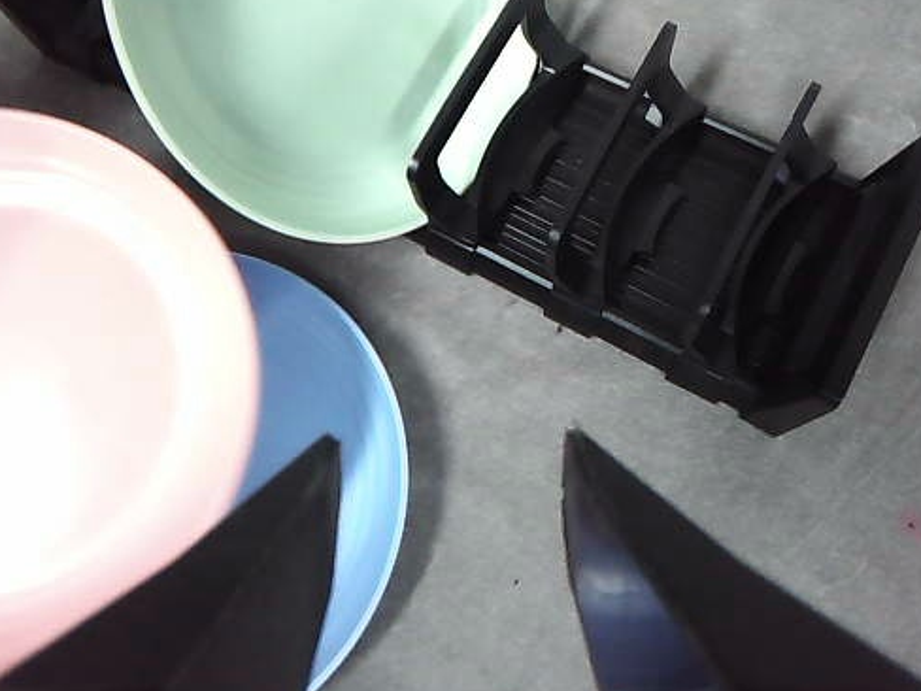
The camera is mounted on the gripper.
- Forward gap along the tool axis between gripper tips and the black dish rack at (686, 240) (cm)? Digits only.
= 25.0
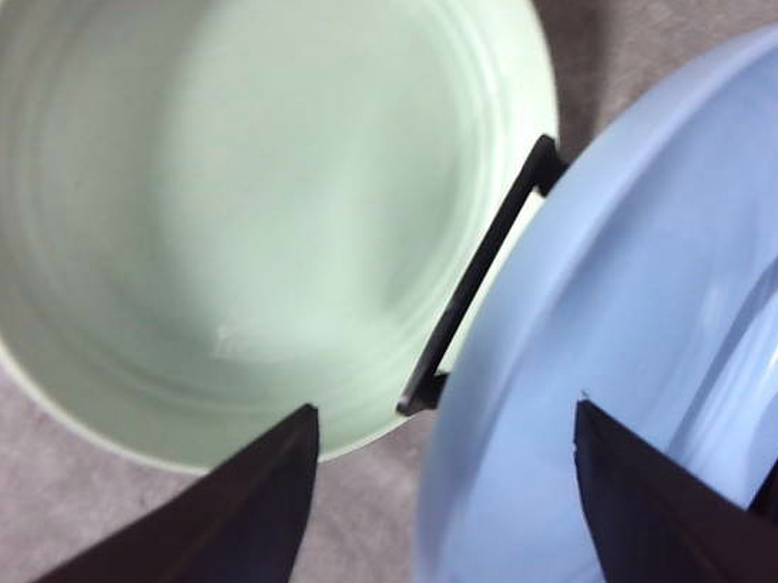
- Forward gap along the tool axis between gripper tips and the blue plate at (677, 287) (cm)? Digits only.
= 7.6
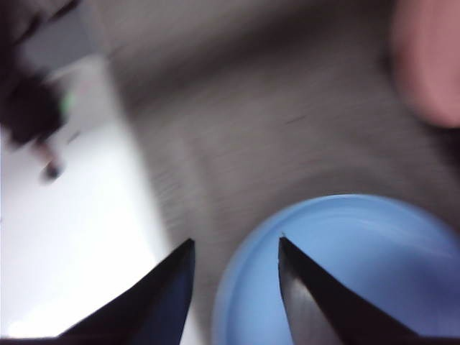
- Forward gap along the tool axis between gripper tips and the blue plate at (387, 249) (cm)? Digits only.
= 11.7
